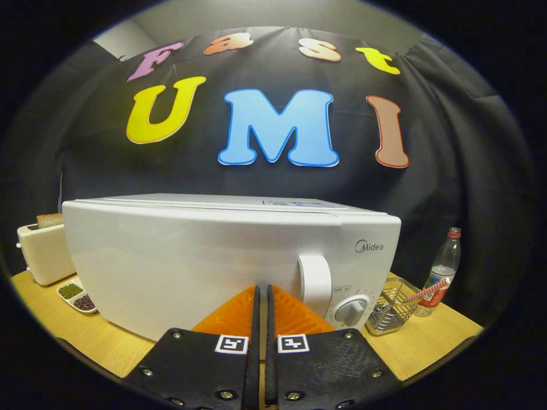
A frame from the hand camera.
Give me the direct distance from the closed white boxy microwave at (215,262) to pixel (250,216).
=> Best guess: 5 cm.
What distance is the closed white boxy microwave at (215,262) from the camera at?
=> Approximately 13 cm.
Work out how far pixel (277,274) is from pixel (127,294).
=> I get 16 cm.
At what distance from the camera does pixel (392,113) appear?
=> Approximately 47 cm.
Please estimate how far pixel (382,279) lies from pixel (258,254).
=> 13 cm or so.
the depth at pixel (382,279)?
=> Roughly 15 cm from the viewpoint.
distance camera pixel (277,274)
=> It's about 13 cm away.
